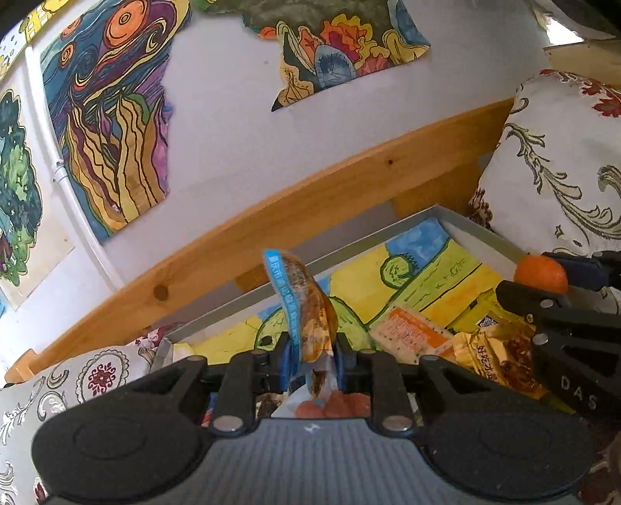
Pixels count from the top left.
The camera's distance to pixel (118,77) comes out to 0.246m.
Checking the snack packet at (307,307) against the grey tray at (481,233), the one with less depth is the snack packet.
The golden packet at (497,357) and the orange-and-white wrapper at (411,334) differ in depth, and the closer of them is the golden packet.
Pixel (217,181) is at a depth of 0.321m.
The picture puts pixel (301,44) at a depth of 0.273m.
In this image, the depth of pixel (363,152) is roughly 0.271m.
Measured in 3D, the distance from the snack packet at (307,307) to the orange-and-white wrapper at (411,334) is 0.081m.
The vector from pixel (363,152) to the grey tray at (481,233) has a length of 0.139m.
